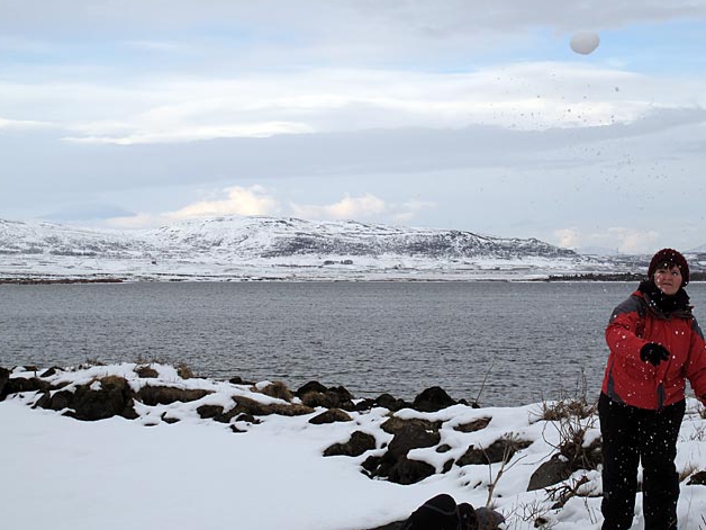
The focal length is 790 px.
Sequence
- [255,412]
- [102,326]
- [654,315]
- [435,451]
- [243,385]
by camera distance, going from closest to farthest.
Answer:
[654,315], [435,451], [255,412], [243,385], [102,326]

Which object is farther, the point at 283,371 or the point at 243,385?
the point at 283,371

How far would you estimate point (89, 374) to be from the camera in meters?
16.8

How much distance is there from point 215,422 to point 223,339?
110 feet

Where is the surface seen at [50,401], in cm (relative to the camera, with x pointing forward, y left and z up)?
(1490, 568, -255)

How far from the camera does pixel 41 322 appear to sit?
59.6m

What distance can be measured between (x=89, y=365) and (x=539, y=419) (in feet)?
44.5

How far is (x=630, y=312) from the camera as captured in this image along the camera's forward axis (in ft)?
17.4

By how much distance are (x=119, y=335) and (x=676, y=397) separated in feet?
158

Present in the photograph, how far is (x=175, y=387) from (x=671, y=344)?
11953mm

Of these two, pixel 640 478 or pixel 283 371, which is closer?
pixel 640 478

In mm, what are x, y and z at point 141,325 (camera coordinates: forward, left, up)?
(58661, 15656, -4493)

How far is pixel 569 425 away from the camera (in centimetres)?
842

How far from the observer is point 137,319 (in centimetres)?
6604

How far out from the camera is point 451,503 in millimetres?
6414

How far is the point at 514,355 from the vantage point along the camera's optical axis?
37.6m

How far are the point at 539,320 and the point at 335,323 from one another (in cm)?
1675

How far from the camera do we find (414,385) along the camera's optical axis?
28591 millimetres

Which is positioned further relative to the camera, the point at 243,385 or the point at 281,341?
the point at 281,341

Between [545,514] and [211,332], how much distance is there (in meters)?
46.1

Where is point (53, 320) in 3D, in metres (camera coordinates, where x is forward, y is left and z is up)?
(62.27, 23.46, -4.32)

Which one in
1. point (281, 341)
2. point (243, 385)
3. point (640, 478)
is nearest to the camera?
point (640, 478)

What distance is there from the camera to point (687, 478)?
679cm
